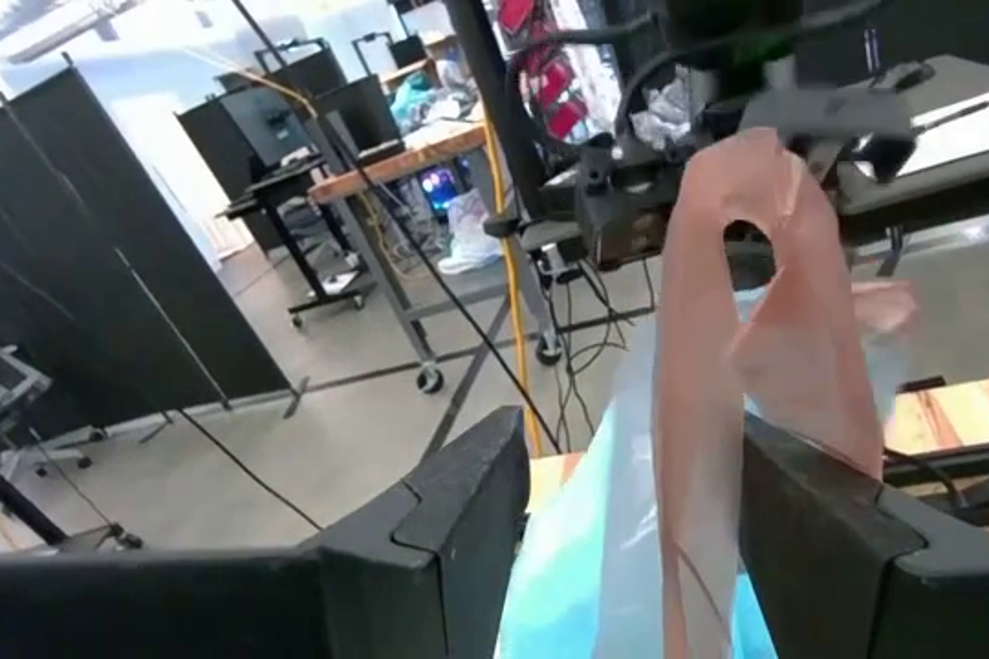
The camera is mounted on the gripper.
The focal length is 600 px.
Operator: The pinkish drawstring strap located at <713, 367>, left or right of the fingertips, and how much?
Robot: Roughly 0.5 in to the right.
